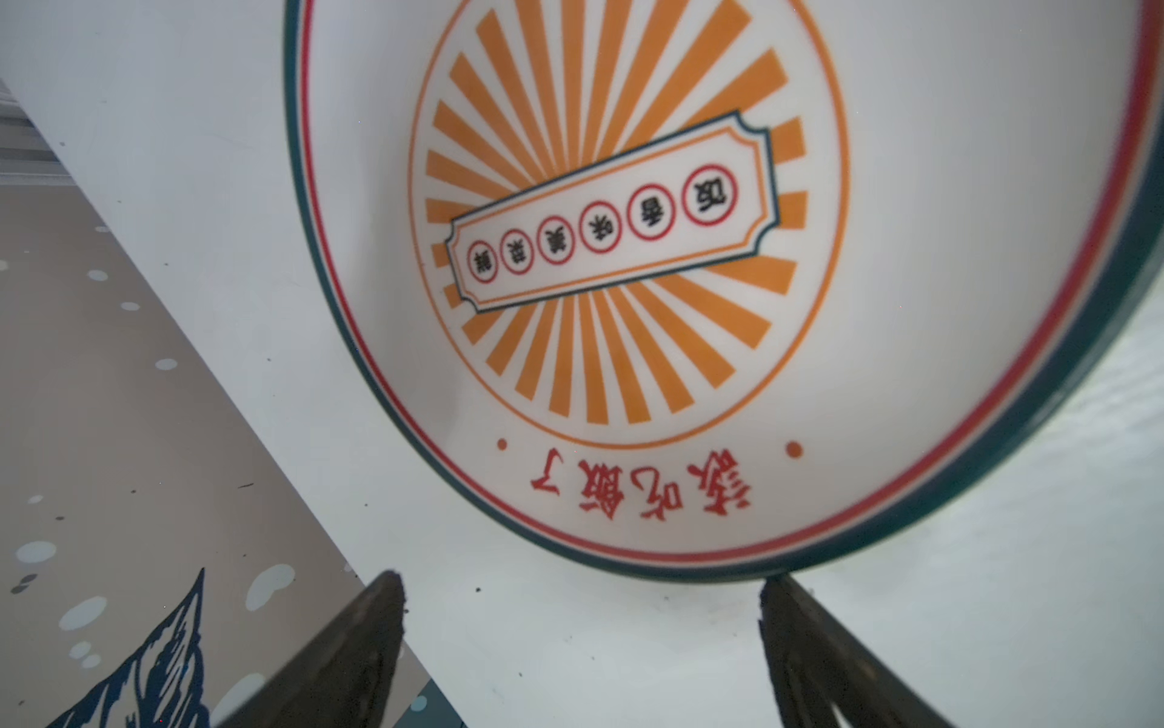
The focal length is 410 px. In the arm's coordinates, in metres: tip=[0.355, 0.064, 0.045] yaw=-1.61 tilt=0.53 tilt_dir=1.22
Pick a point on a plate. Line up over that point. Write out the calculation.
Plate: pixel (733, 259)
Where the gripper would land: (615, 528)
Error right in the image ≈ 0.022 m
Error up in the image ≈ 0.068 m
Image right, in the arm's axes = (cos(yaw), sin(yaw)) = (cos(-1.61), sin(-1.61)) = (-0.039, -0.999)
Image up, in the arm's axes = (-sin(yaw), cos(yaw)) = (0.999, -0.039)
Move = error right * image right + error up * image up = 0.022 * (-0.039, -0.999) + 0.068 * (0.999, -0.039) = (0.067, -0.025) m
New position = tip + move = (0.355, 0.064) + (0.067, -0.025) = (0.422, 0.039) m
Distance to move = sqrt(0.067^2 + (-0.025)^2) = 0.072 m
Lined up before moving (within 0.02 m)? 0.072 >= 0.02, so no
